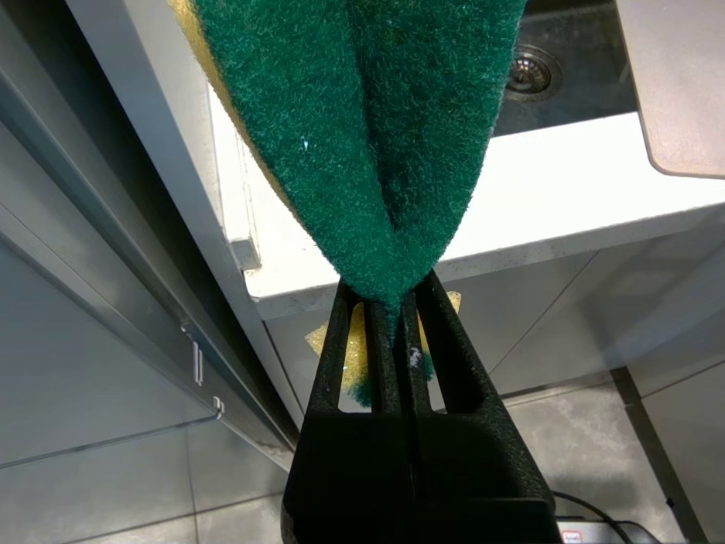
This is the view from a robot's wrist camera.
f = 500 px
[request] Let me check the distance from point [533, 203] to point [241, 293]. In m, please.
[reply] Approximately 0.230m.
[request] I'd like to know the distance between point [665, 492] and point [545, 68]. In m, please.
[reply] Approximately 0.909m.
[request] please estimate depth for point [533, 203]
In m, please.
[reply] Approximately 0.390m.
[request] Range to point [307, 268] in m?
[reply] Approximately 0.351m.
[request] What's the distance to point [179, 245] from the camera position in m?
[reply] Approximately 0.320m.
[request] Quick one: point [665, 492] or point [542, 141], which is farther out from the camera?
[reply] Point [665, 492].
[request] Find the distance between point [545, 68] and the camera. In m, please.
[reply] Approximately 0.771m.
